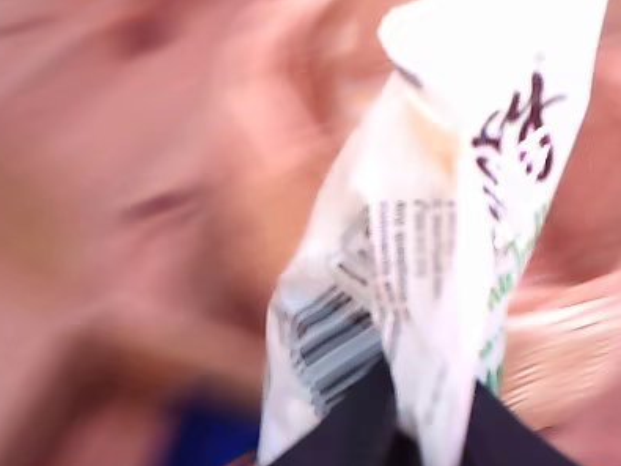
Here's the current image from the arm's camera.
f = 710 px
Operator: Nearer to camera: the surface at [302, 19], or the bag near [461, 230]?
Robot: The bag near [461, 230] is closer.
